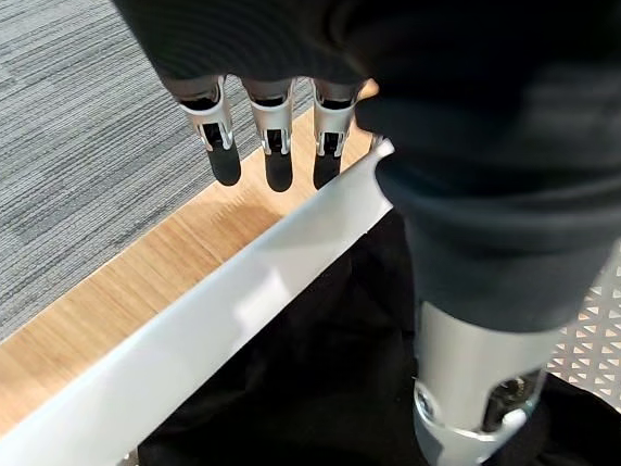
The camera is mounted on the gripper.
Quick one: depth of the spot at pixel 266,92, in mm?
133 mm

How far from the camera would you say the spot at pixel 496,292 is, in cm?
6.1 cm

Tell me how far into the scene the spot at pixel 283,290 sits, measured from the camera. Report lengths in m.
0.112 m

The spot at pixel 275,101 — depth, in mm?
143 mm

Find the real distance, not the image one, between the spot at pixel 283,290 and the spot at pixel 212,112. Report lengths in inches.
3.0 in

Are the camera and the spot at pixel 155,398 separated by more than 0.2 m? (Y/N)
N

